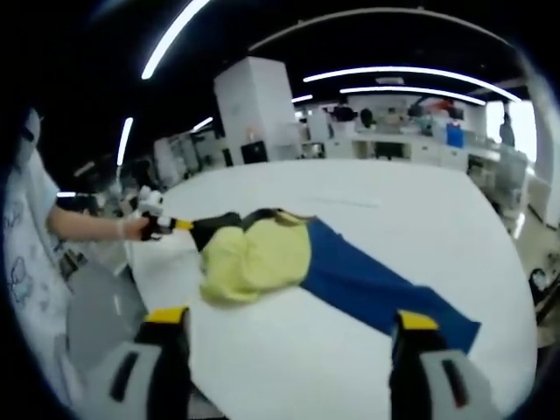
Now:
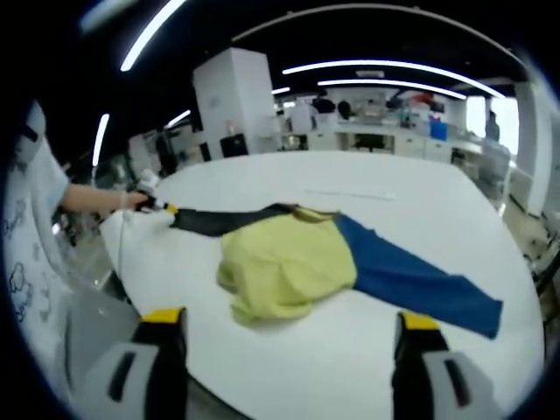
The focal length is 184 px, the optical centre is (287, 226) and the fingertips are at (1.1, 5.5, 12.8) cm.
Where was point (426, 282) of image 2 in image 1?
[384, 289]
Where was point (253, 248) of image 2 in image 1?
[225, 242]
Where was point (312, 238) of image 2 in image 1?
[282, 239]
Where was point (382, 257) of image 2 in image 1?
[340, 261]
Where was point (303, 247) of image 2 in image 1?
[271, 246]
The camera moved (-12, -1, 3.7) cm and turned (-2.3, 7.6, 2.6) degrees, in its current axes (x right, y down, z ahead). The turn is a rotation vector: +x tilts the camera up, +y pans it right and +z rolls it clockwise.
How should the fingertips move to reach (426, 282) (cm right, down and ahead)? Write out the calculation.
Same point in image 1: (384, 289)
Lens distortion: too large to triangulate
Estimated depth: about 23.7 cm
Right of the camera: about 23.6 cm
Down from the camera: about 9.5 cm
From the fingertips = (right, down, depth) - fingertips = (23.6, 9.5, 23.7) - (1.1, 5.5, 12.8) = (22.5, 4.0, 10.9) cm
Between the fingers? no
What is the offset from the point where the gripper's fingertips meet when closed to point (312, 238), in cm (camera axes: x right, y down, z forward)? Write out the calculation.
Same point in image 1: (282, 239)
Lens distortion: small
With the camera's turn undone = (282, 239) rotated by (2.3, -7.6, -2.6) degrees = (258, 232)
Parallax in x = 258 - 312 = -54 px
Pixels from centre = 258 - 287 = -29 px
Depth = (focal length * move right - pixels from centre * move ahead) / parallax = (184 * (-12) - (-29) * 3.7) / (-54) = (-2208 - (-107.3)) / (-54) = -2100.7 / (-54) = 38.9 cm
Right of the camera = (x - centre x) * depth / focal length = (312 - 287) * 38.9 / 184 = 5.3 cm
Down from the camera = (y - centre y) * depth / focal length = (238 - 226) * 38.9 / 184 = 2.5 cm
From the fingertips = (right, down, depth) - fingertips = (5.3, 2.5, 38.9) - (1.1, 5.5, 12.8) = (4.2, -3.0, 26.1) cm
Between the fingers? no
